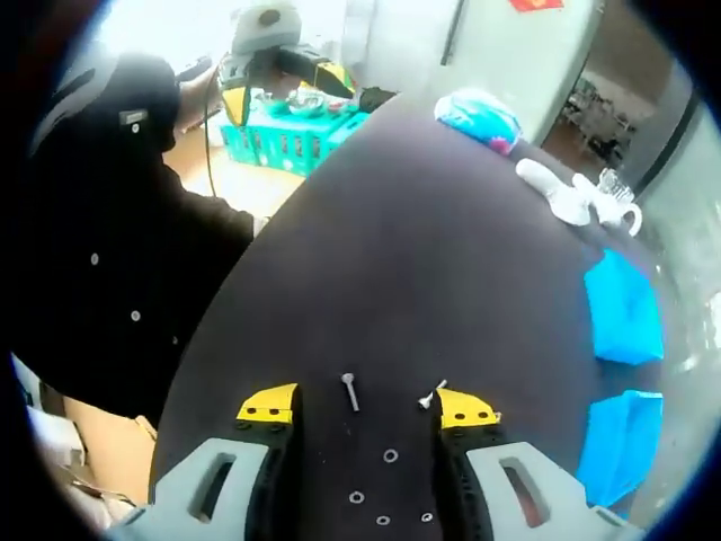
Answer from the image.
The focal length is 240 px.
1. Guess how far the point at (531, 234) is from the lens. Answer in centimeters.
22.7 centimeters
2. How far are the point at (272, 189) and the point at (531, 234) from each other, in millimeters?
1333 millimeters
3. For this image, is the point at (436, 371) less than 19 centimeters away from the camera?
yep
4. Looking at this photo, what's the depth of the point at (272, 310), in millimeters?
160 millimeters
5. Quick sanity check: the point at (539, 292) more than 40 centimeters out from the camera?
nope
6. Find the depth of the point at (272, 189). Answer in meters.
1.223 meters
